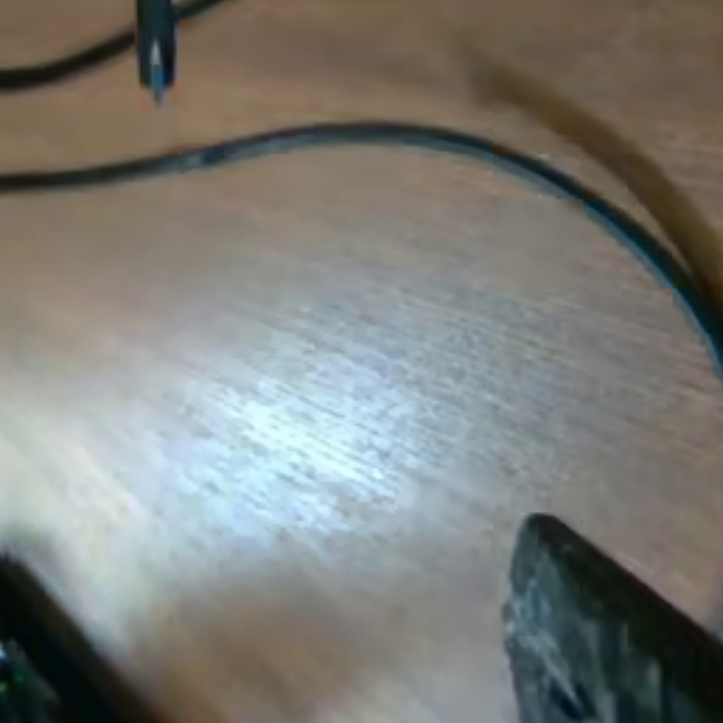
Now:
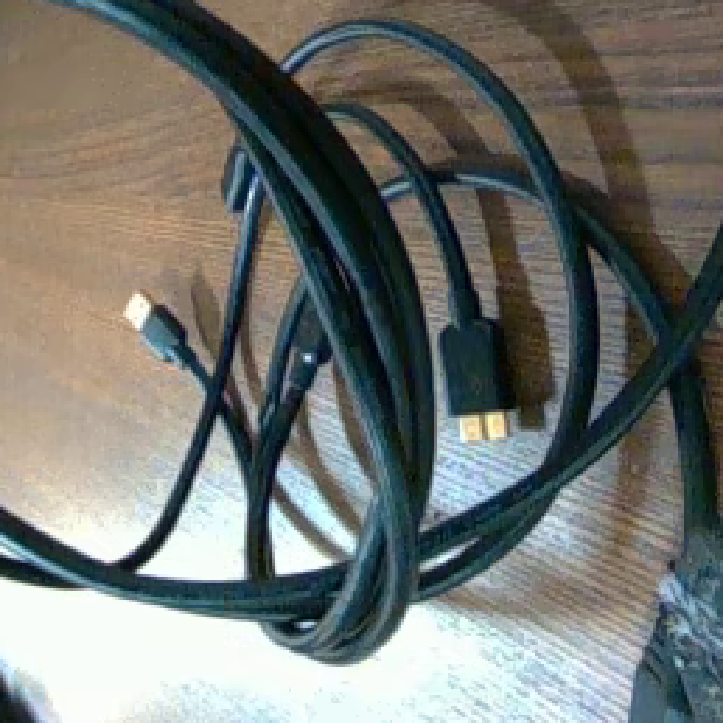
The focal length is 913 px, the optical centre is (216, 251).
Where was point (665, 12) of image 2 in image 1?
out of view
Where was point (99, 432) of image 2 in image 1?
[163, 236]
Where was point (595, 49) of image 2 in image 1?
out of view
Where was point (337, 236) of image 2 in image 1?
out of view
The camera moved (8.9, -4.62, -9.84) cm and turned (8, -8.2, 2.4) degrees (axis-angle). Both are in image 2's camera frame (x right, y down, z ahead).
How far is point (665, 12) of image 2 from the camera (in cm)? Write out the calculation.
Match in image 1: out of view, so can't triangulate
Depth ≈ 18.3 cm
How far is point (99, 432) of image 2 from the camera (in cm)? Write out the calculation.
Match in image 1: (163, 236)
Lens distortion: small
Without the rotation = (163, 236) rotated by (-8, 8.2, -2.4) degrees = (296, 364)
Disparity in x = 296 - 99 = 197 px
Pixels from centre = 296 - 216 = 80 px
Depth = (focal length × move right - pixels from centre × move ahead) / disparity = (913 × 8.9 - 80 × (-9.84)) / 197 = (8125.7 - (-787.2)) / 197 = 8912.9 / 197 = 45.2 cm
